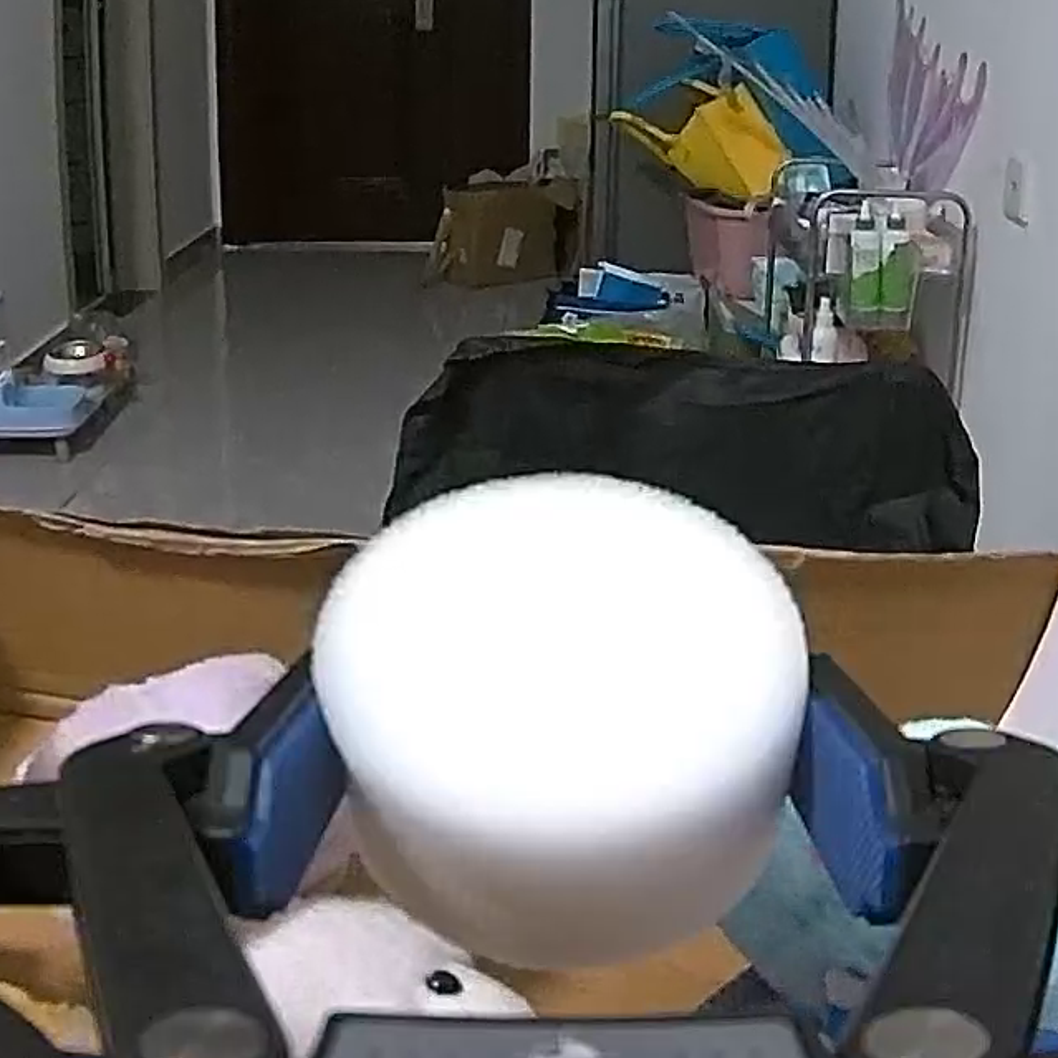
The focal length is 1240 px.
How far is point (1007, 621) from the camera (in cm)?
30.8
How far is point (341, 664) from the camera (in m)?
0.124
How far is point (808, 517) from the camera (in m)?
1.045
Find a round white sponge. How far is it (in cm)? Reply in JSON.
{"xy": [557, 717], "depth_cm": 11.8}
